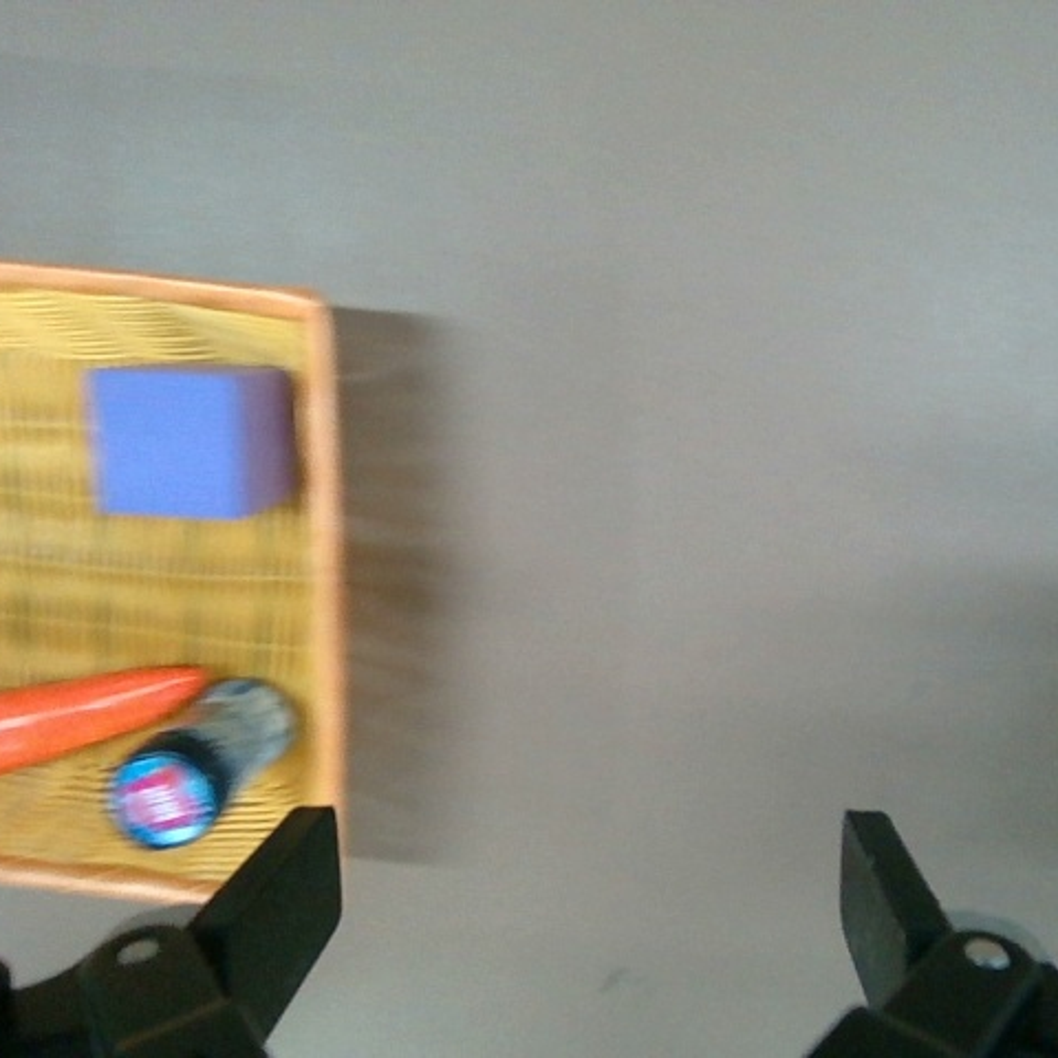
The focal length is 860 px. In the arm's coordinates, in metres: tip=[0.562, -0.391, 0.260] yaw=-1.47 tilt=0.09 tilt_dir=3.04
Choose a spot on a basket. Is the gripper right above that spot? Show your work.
Basket: pixel (51, 589)
Going straight down, the gripper lands at: (633, 568)
Offset right in the picture ≈ -0.295 m
Offset up in the picture ≈ -0.005 m
Picture right, in the arm's axes = (cos(yaw), sin(yaw)) = (cos(-1.47), sin(-1.47)) = (0.101, -0.995)
Picture up, in the arm's axes = (-sin(yaw), cos(yaw)) = (0.995, 0.101)
Move = offset right · picture right + offset up · picture up = -0.295 · (0.101, -0.995) + (-0.005) · (0.995, 0.101) = (-0.035, 0.293) m
Goal = tip + move = (0.562, -0.391) + (-0.035, 0.293) = (0.527, -0.098) m
Length of the move = √((-0.035)² + 0.293²) = 0.295 m
Lined up (within 0.02 m)? 0.295 ≥ 0.02, so no
